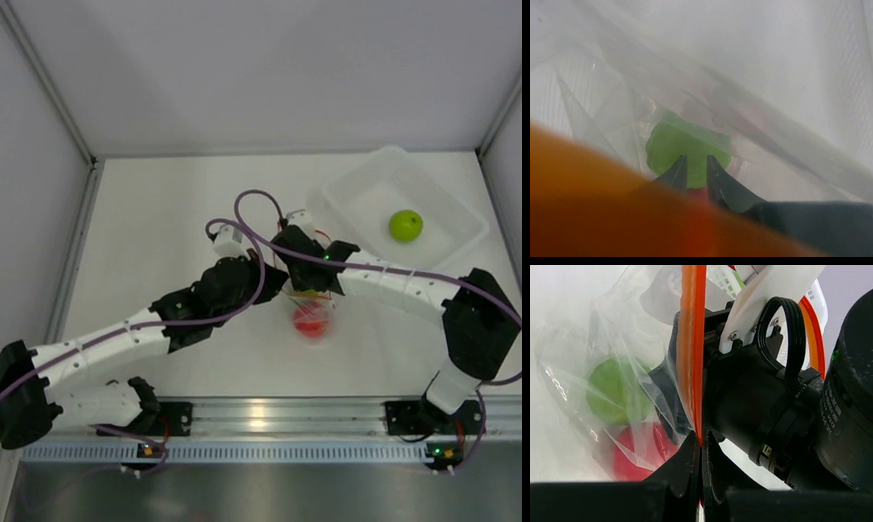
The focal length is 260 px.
Is the orange zip strip at (694, 342) located more distant from the camera compared to the green ball at (615, 393)? Format: JSON
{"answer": false}
How far does the camera sit from the red ball at (637, 453)? (Unit: inches) Format: JSON
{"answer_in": 11.8}
Length of the straight line joining the bag at (574, 356) and the green ball at (615, 393)? (Unit: inches) Format: JSON
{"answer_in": 2.3}
Let me know the depth of the bag at (574, 356). (Unit: inches) Format: JSON
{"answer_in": 11.5}
